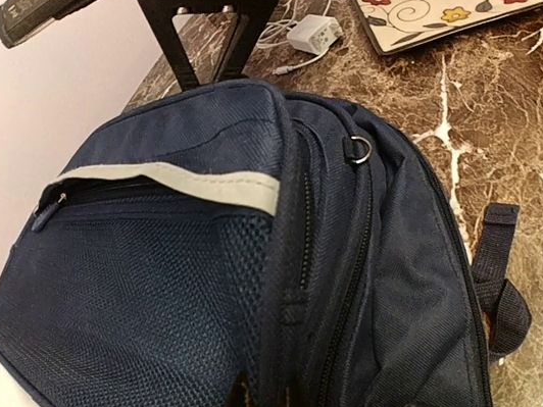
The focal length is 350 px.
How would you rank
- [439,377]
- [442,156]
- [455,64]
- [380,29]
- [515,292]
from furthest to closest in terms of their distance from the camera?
[380,29]
[455,64]
[442,156]
[515,292]
[439,377]

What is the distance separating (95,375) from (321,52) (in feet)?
1.31

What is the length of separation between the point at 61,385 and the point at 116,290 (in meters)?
0.05

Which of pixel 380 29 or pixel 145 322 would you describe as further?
pixel 380 29

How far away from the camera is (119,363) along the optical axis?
0.11 m

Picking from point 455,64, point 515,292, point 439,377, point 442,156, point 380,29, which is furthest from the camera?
point 380,29

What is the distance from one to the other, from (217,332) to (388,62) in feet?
1.09

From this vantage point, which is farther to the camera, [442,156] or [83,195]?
[442,156]

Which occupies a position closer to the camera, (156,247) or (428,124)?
(156,247)

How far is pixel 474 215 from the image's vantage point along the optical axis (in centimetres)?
21.8

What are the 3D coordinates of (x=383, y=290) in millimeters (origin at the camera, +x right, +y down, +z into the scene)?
(53, 41, 158)

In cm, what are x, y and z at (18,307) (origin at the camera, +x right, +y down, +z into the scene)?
(-14.4, 6.0, 15.8)

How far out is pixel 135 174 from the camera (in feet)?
0.53

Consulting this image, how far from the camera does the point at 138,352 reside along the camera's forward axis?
0.365 feet

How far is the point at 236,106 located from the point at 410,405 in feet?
0.51

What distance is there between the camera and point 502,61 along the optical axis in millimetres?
262

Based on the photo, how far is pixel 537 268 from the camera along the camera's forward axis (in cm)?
17.7

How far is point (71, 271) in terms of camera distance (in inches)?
6.07

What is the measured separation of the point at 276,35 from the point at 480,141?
351 millimetres

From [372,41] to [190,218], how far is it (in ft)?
1.01

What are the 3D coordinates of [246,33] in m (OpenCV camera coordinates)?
(-0.012, -0.083, 0.157)

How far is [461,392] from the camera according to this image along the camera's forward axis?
12.8cm

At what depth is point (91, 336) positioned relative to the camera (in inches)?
4.88
